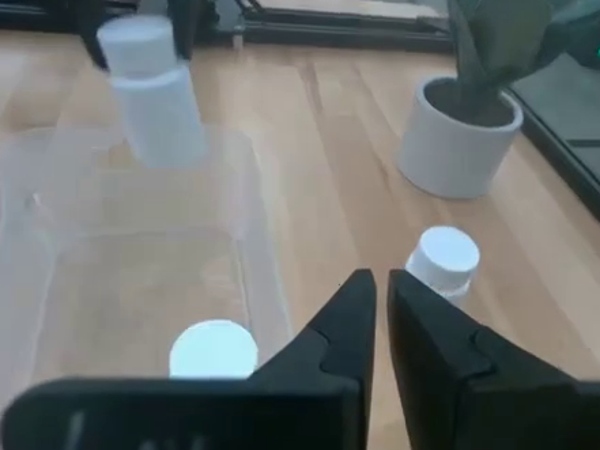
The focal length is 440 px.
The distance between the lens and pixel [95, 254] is 0.306 m.
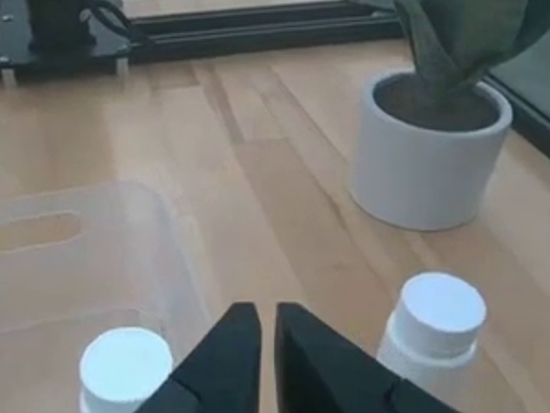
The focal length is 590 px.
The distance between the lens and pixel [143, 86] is 0.550 m.
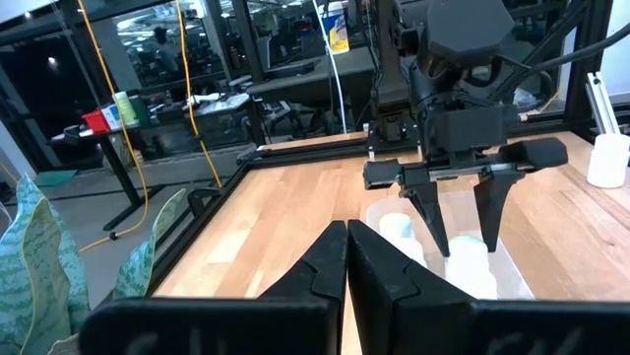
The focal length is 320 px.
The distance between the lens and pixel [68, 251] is 0.227 m.
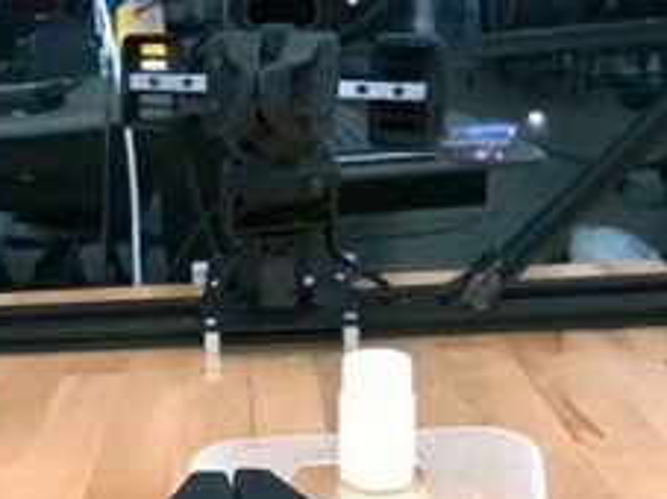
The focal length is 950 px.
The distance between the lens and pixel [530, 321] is 0.784 m.
